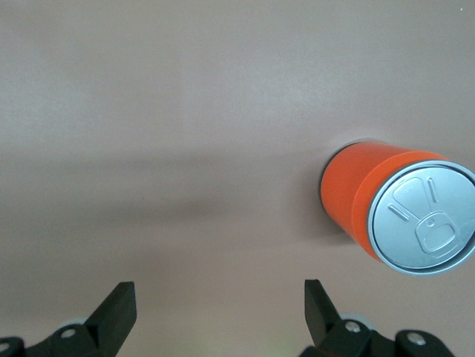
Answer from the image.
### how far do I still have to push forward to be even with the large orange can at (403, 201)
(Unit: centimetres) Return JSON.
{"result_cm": 22}

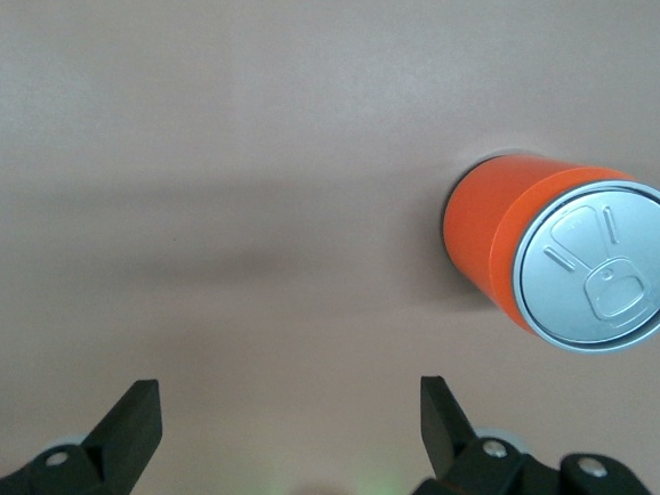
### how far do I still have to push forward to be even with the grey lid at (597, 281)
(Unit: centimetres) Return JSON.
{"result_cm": 23}

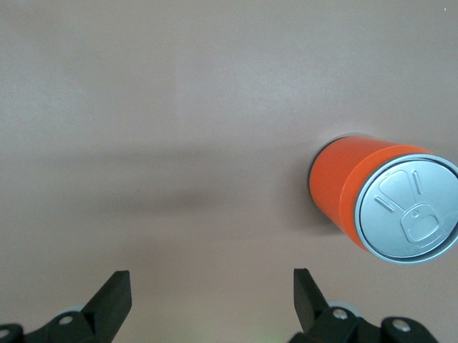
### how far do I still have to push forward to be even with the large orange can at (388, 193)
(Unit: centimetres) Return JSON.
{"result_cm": 22}

